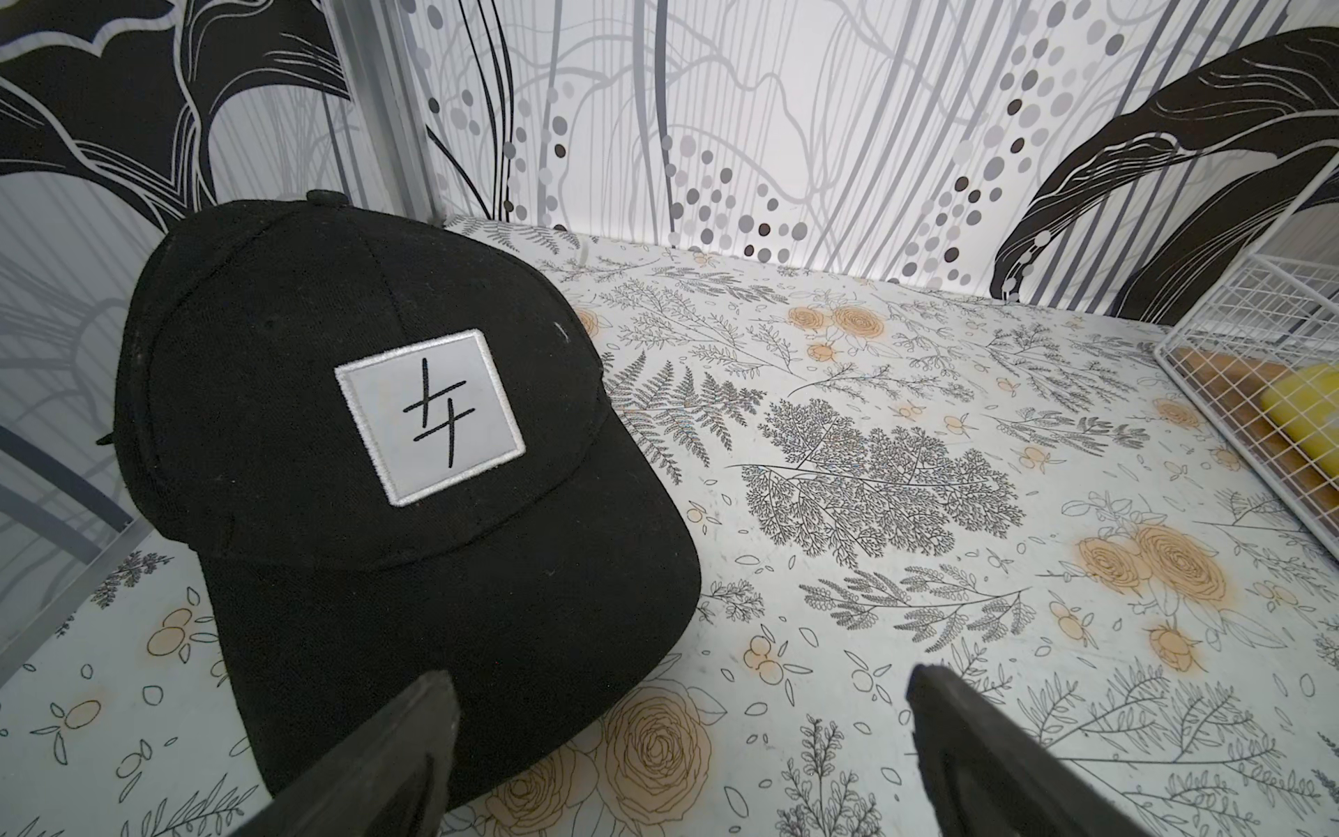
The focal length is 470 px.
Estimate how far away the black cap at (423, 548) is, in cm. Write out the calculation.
Real size ≈ 21.8 cm
Opposite edges: (254, 199), (529, 766)
Apparent size = √((529 - 254)² + (766 - 199)²) = 630 px
Distance from the camera = focal length · real size / apparent size = 470 · 21.8 / 630 = 16.3 cm
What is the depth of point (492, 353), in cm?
18.5
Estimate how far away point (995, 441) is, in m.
0.29
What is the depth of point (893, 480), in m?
0.26
